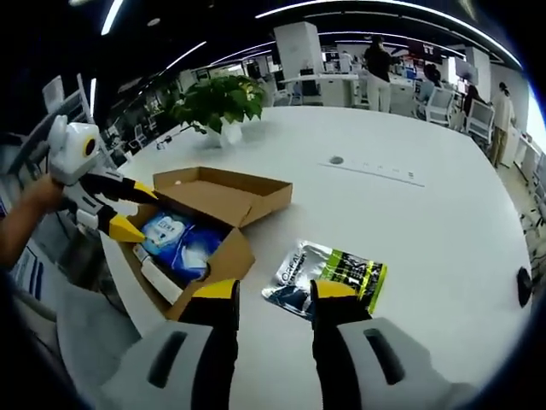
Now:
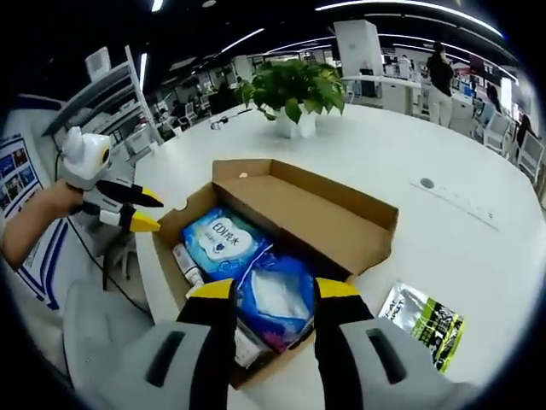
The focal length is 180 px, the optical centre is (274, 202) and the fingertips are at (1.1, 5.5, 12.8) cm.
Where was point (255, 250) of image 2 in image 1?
[183, 231]
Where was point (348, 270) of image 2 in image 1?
[233, 225]
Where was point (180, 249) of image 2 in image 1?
[137, 247]
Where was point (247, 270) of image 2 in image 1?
[179, 245]
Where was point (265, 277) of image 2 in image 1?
[191, 247]
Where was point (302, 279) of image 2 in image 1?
[211, 242]
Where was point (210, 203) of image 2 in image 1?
[155, 208]
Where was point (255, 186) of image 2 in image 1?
[185, 188]
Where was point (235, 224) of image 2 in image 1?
[173, 218]
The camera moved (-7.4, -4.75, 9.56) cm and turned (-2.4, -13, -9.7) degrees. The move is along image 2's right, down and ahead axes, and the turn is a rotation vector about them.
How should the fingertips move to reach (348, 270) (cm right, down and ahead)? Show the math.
Same point in image 1: (233, 225)
Lens distortion: too large to triangulate
Depth ≈ 14.9 cm
Right of the camera ≈ 6.9 cm
Down from the camera ≈ 6.4 cm
From the fingertips = (right, down, depth) - fingertips = (6.9, 6.4, 14.9) - (1.1, 5.5, 12.8) = (5.8, 0.9, 2.1) cm
Between the fingers? no
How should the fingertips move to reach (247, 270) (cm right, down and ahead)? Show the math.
Same point in image 1: (179, 245)
Lens distortion: large, but it has little effect on this depth
Corrected for the turn = (179, 245) rotated by (2.4, 13, 9.7) degrees = (222, 222)
Shift in y = 222 - 270 = -48 px
Pixels from centre = 222 - 202 = 20 px
Depth = (focal length · move down - pixels from centre · move ahead) / shift = (180 · (-4.75) - 20 · 9.56) / (-48) = (-855 - 191.2) / (-48) = -1046.2 / (-48) = 21.8 cm
Right of the camera ≈ -3.4 cm
Down from the camera ≈ 8.8 cm
From the fingertips = (right, down, depth) - fingertips = (-3.4, 8.8, 21.8) - (1.1, 5.5, 12.8) = (-4.5, 3.3, 9.0) cm
Between the fingers? no
